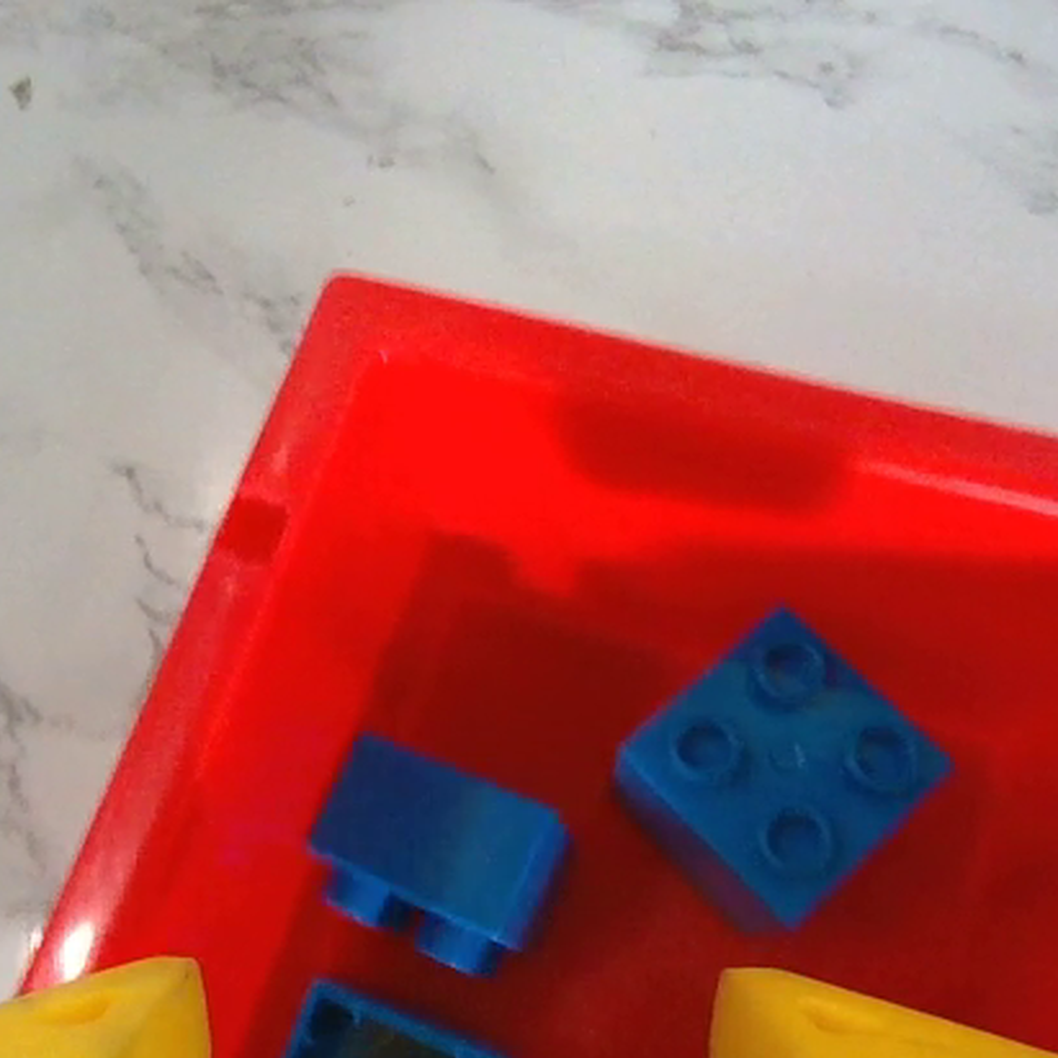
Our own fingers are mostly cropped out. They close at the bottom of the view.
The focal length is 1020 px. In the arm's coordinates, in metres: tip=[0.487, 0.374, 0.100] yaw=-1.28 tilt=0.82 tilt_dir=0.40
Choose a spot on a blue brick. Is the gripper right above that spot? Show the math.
Blue brick: at (413, 835)
Where the gripper would land: (515, 1025)
Offset right in the picture ≈ -0.012 m
Offset up in the picture ≈ 0.026 m
Picture right, in the arm's axes = (cos(yaw), sin(yaw)) = (cos(-1.28), sin(-1.28)) = (0.287, -0.958)
Picture up, in the arm's axes = (-sin(yaw), cos(yaw)) = (0.958, 0.287)
Move = offset right × picture right + offset up × picture up = -0.012 × (0.287, -0.958) + 0.026 × (0.958, 0.287) = (0.021, 0.019) m
Target = tip + move = (0.487, 0.374) + (0.021, 0.019) = (0.508, 0.393) m
Distance to move = √(0.021² + 0.019²) = 0.028 m
Lined up (within 0.02 m)? 0.028 ≥ 0.02, so no
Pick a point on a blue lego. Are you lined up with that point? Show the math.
Blue lego: at (778, 770)
Where the gripper would land: (515, 1025)
Offset right in the picture ≈ 0.038 m
Offset up in the picture ≈ 0.032 m
Picture right, in the arm's axes = (cos(yaw), sin(yaw)) = (cos(-1.28), sin(-1.28)) = (0.287, -0.958)
Picture up, in the arm's axes = (-sin(yaw), cos(yaw)) = (0.958, 0.287)
Move = offset right × picture right + offset up × picture up = 0.038 × (0.287, -0.958) + 0.032 × (0.958, 0.287) = (0.042, -0.027) m
Target = tip + move = (0.487, 0.374) + (0.042, -0.027) = (0.529, 0.347) m
Distance to move = √(0.042² + (-0.027)²) = 0.050 m
Lined up (within 0.02 m)? 0.050 ≥ 0.02, so no
